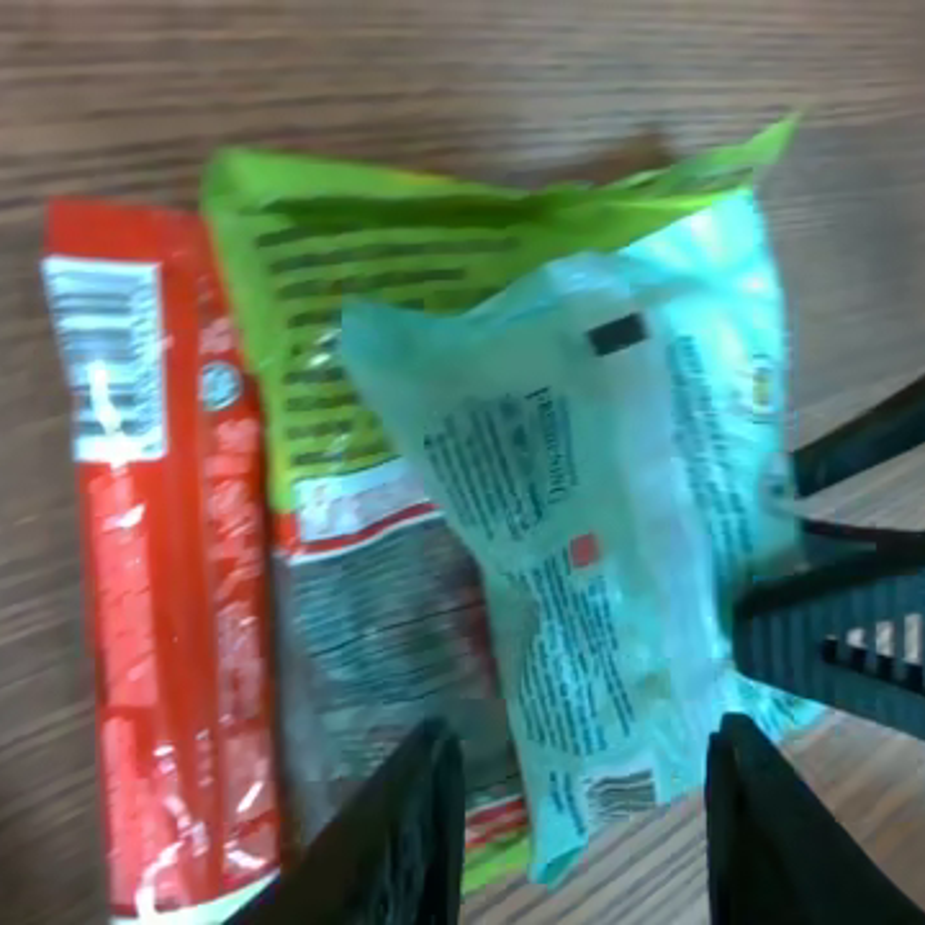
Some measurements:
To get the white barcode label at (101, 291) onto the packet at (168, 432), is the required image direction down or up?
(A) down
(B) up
A
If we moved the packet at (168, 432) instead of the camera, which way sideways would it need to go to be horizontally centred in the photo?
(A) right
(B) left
A
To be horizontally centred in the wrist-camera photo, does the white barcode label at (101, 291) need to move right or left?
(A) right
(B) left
A
